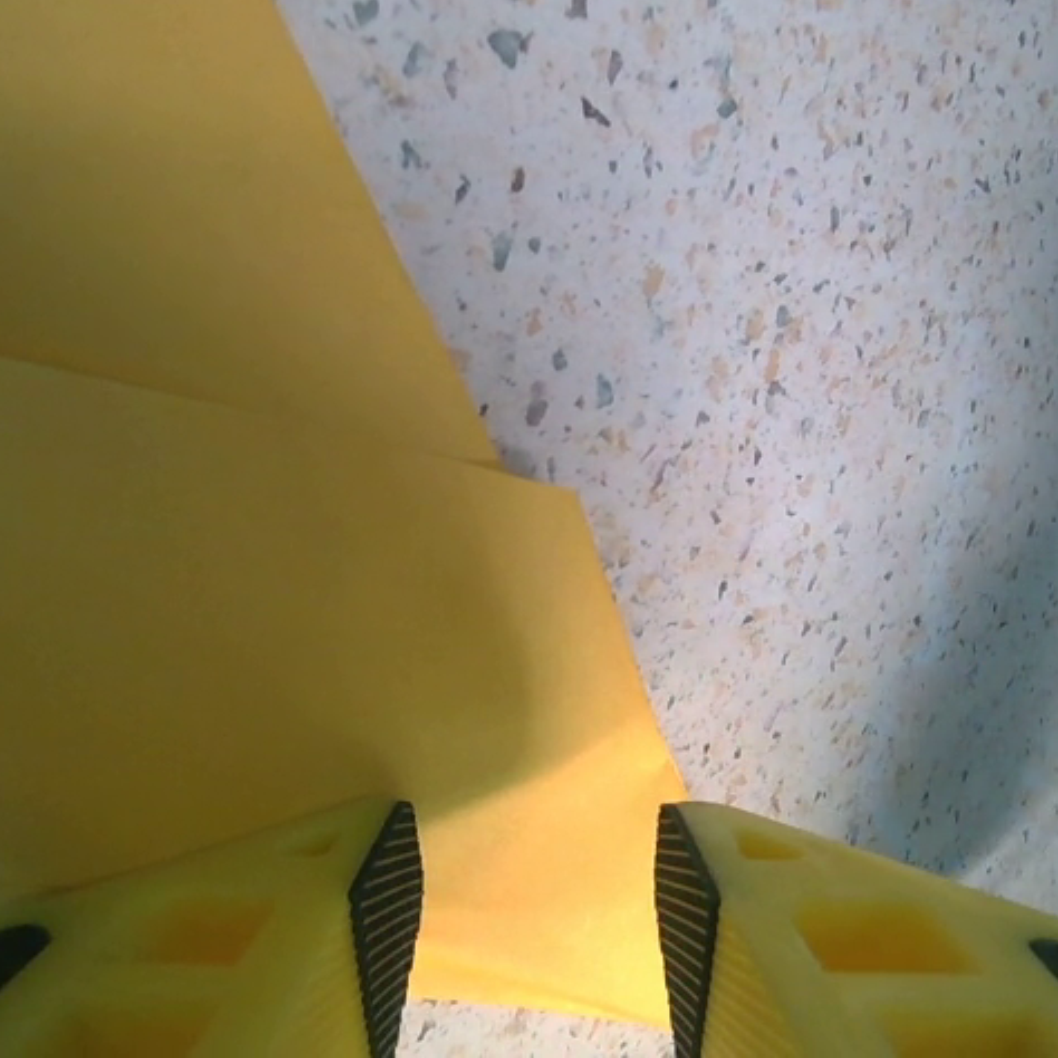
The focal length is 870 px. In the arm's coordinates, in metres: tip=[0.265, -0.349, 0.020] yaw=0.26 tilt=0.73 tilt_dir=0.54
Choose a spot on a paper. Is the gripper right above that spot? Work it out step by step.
Paper: at (141, 545)
Where the gripper would land: (486, 805)
Offset right in the picture ≈ -0.033 m
Offset up in the picture ≈ 0.038 m
Picture right, in the arm's axes = (cos(yaw), sin(yaw)) = (cos(0.26), sin(0.26)) = (0.966, 0.257)
Picture up, in the arm's axes = (-sin(yaw), cos(yaw)) = (-0.257, 0.966)
Move = offset right · picture right + offset up · picture up = -0.033 · (0.966, 0.257) + 0.038 · (-0.257, 0.966) = (-0.042, 0.028) m
Goal = tip + move = (0.265, -0.349) + (-0.042, 0.028) = (0.223, -0.321) m
Distance to move = √((-0.042)² + 0.028²) = 0.050 m
Lined up (within 0.02 m)? 0.050 ≥ 0.02, so no
